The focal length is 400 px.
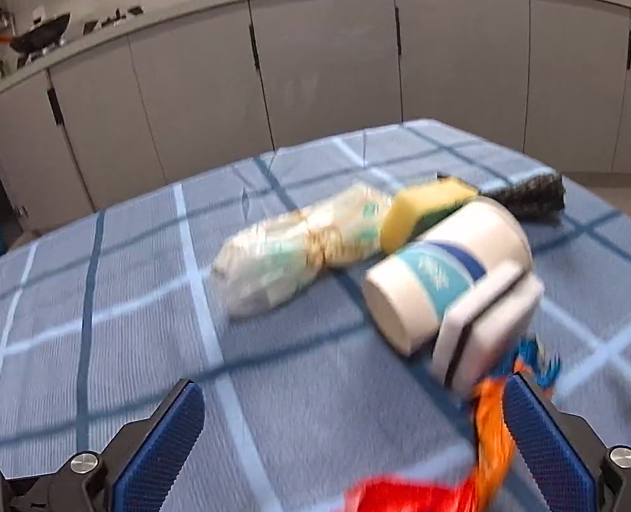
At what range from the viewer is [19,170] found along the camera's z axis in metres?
1.359

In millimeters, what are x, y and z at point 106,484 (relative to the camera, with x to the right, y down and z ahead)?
(-45, 47, 65)

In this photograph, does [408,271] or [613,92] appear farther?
[613,92]

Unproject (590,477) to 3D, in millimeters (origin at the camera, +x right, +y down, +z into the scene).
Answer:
(54, 44, 56)

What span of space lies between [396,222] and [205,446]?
17.9 centimetres

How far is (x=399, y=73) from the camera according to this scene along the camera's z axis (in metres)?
1.108

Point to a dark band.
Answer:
(486, 311)

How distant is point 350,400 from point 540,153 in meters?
1.334

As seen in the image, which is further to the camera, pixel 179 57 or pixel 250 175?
pixel 179 57

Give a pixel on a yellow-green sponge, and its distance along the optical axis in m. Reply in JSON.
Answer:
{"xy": [418, 212], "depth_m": 0.242}

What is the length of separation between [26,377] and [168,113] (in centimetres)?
116.7

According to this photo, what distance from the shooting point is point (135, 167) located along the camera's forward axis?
1353 mm

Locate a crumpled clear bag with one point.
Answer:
(290, 251)

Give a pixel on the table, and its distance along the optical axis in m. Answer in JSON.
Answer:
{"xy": [32, 312], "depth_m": 0.315}

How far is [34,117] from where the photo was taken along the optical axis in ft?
3.999

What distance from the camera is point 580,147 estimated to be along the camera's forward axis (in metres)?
1.164

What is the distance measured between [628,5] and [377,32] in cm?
88.3

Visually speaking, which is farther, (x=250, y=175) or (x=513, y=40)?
(x=513, y=40)

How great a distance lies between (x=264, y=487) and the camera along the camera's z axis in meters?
0.168

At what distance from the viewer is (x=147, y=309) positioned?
0.961 feet

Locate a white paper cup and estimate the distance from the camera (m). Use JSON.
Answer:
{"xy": [444, 280], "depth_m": 0.200}

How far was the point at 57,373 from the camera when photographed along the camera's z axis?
9.79 inches
